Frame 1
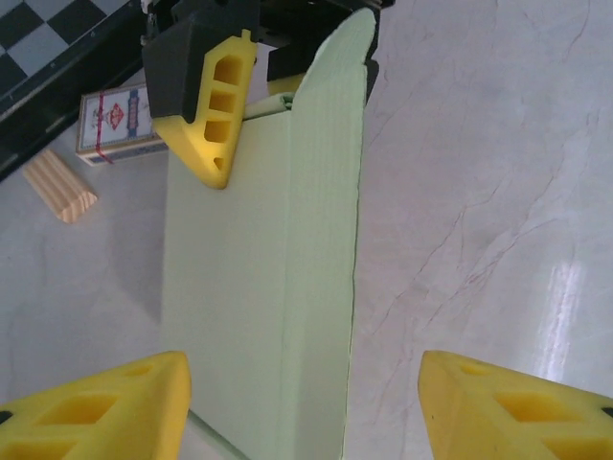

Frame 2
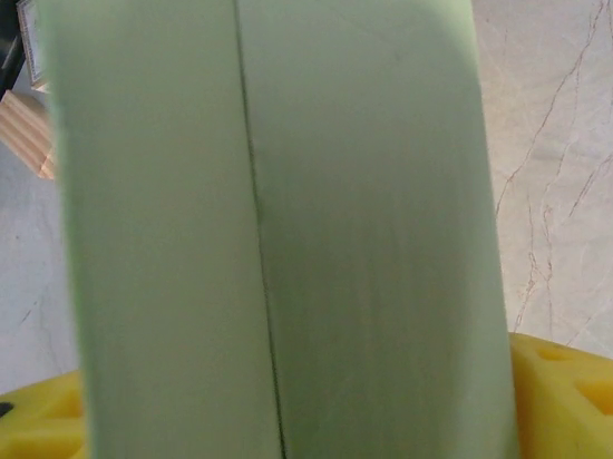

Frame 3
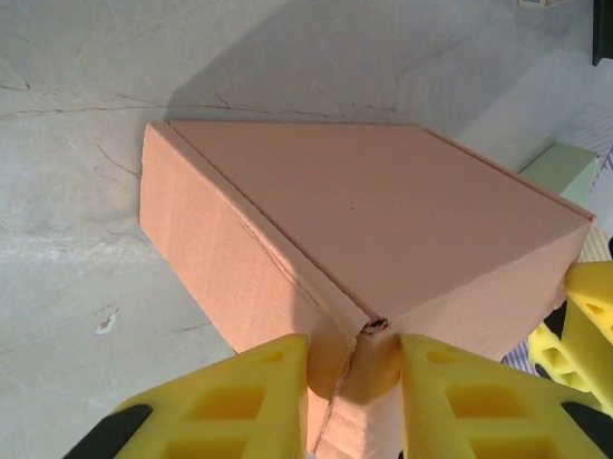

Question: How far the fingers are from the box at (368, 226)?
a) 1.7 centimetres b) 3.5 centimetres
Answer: b) 3.5 centimetres

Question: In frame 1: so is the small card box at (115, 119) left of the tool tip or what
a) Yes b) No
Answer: a) Yes

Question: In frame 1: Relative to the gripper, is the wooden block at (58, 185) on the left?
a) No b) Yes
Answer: b) Yes

